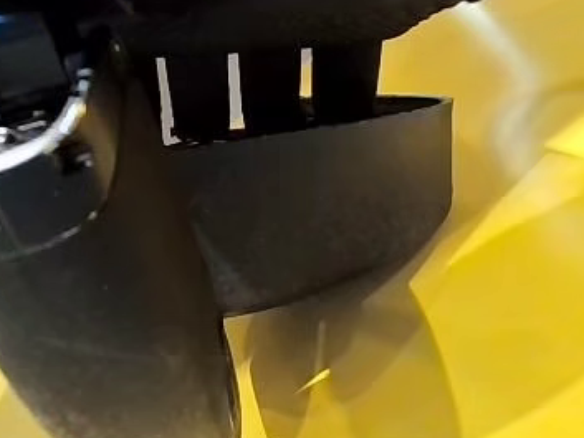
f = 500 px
Operator: What's the z-distance of the spot at pixel (465, 250) from the camera? Report lengths in centimeters.
Robot: 12.0 cm
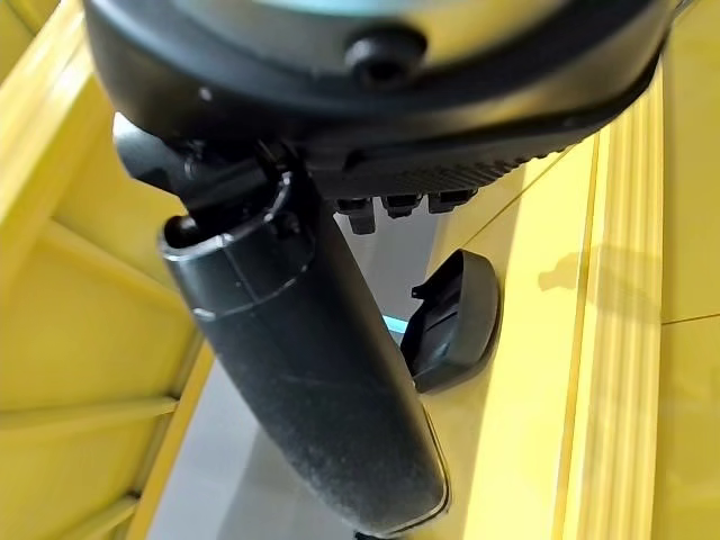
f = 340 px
Operator: What's the z-distance of the spot at pixel (476, 362) from the camera? Report lengths in centimeters.
Robot: 31.0 cm
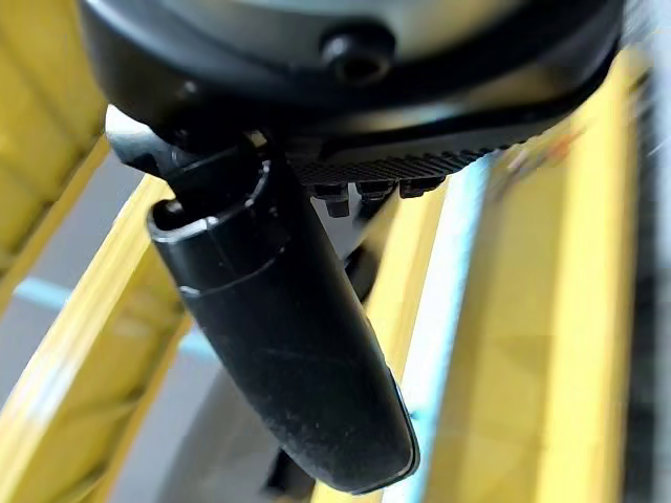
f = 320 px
Operator: What's the z-distance of the spot at pixel (117, 100) from the camera? Report lengths in centimeters.
Robot: 5.1 cm
